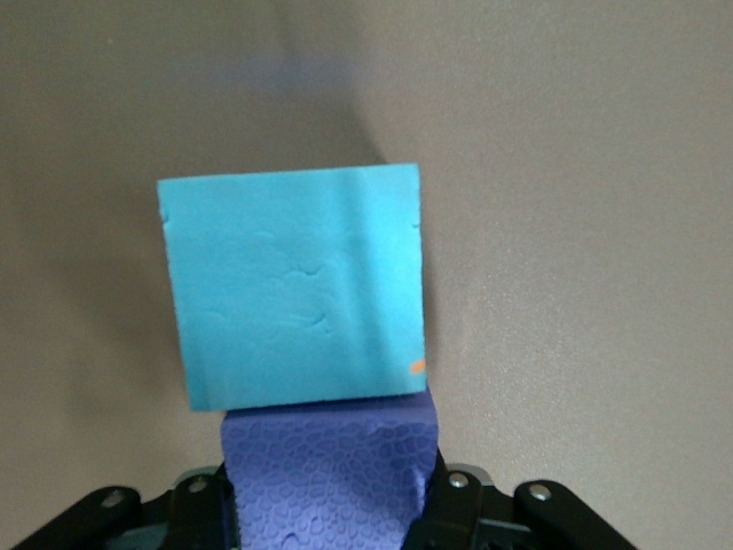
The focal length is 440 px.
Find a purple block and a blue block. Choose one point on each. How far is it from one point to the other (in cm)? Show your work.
Purple block: at (332, 482), depth: about 11.7 cm
Blue block: at (298, 298), depth: about 10.9 cm
Offset across the image: about 5.0 cm
Depth offset = 11.7 - 10.9 = 0.8 cm
Distance = sqrt(offset across the image^2 + depth offset^2) = sqrt(5.0^2 + 0.8^2) = 5.1 cm
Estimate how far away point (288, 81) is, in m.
0.157
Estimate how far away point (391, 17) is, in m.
0.152
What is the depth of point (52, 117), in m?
0.160
